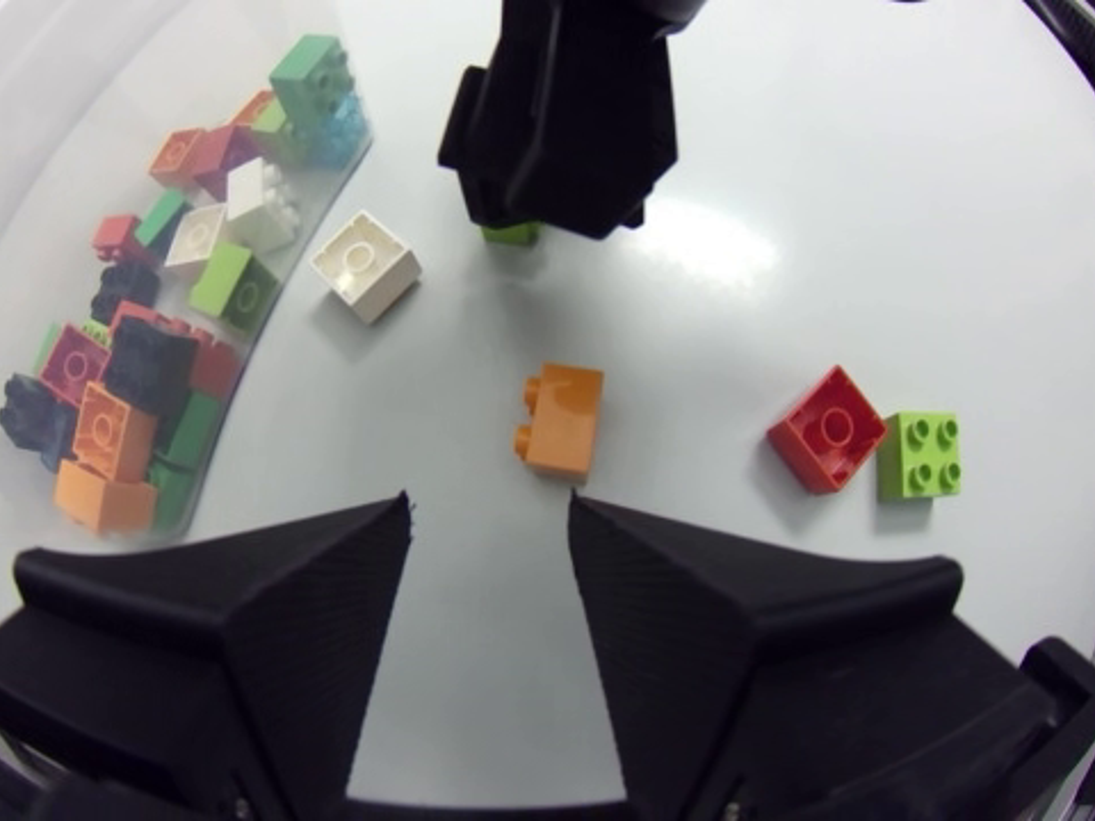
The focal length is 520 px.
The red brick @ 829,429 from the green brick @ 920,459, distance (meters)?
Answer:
roughly 0.04 m
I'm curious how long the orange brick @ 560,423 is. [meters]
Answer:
roughly 0.04 m
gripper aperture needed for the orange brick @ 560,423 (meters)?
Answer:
roughly 0.02 m
